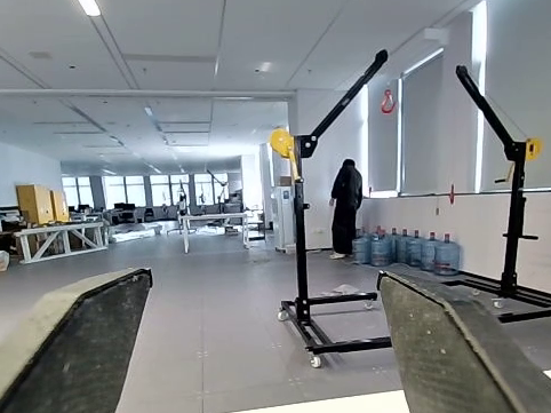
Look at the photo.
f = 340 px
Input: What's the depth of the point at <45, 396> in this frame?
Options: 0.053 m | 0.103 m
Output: 0.053 m
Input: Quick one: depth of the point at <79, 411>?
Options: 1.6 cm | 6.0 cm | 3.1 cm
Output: 6.0 cm
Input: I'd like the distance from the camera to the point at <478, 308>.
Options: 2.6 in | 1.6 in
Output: 2.6 in
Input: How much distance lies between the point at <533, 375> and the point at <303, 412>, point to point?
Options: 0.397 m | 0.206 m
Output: 0.397 m
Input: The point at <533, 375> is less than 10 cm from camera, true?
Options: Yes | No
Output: Yes
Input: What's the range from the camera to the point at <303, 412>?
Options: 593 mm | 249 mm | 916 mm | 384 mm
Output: 384 mm
